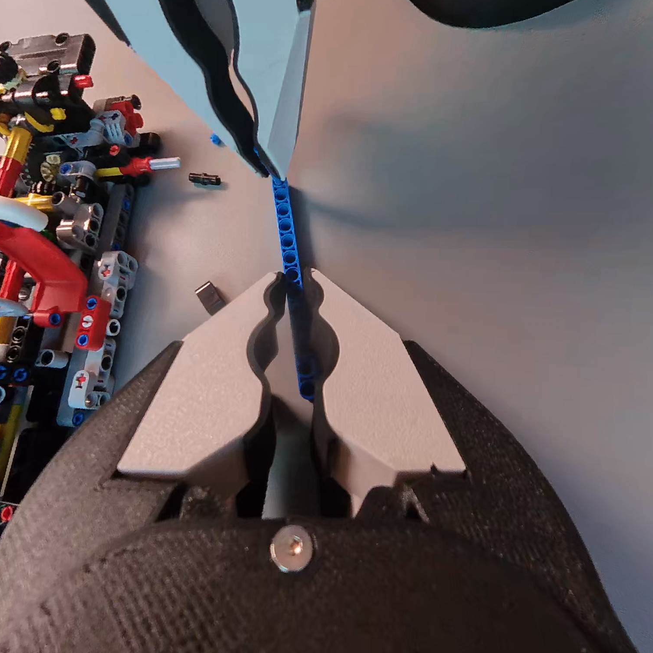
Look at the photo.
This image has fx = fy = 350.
Could you estimate how far the spot at [132, 314] is from the camera?
A: 16.1 centimetres
B: 25.1 centimetres
C: 39.2 centimetres
-> A: 16.1 centimetres
What is the distance between the spot at [141, 78] and the spot at [312, 360], measured point to point?
A: 10.9 centimetres
B: 20.3 centimetres
C: 5.9 centimetres
-> B: 20.3 centimetres
Depth reading at the spot at [156, 215]?
A: 55.7 centimetres
B: 31.0 centimetres
C: 17.2 centimetres
D: 100.1 centimetres
-> C: 17.2 centimetres
